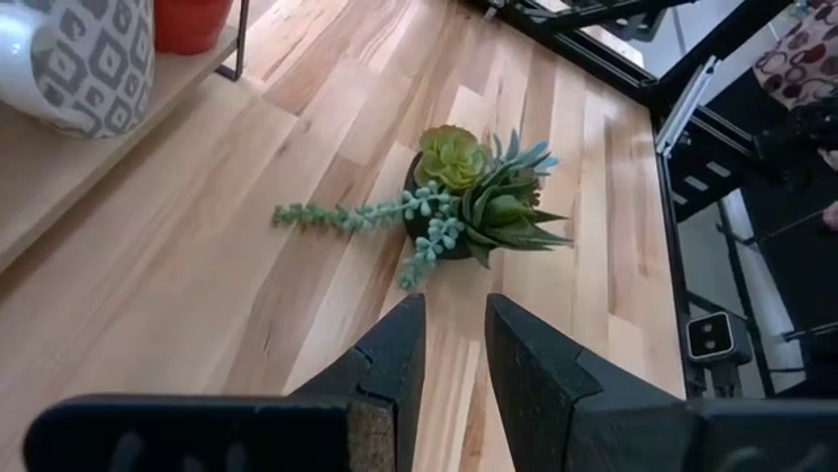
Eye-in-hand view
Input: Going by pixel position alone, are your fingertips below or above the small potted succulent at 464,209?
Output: Below
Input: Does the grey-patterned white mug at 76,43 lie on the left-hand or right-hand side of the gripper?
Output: Left
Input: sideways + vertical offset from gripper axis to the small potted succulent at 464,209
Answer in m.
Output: Right: 0.020 meters and down: 0.029 meters
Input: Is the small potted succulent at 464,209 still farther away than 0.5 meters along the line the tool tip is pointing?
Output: Nope
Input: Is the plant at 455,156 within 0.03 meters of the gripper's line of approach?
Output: Yep
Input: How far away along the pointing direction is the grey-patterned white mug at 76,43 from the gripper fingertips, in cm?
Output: About 11.6 centimeters
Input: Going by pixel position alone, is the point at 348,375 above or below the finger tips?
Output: Below
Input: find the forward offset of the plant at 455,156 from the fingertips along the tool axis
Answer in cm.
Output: About 24.1 centimeters
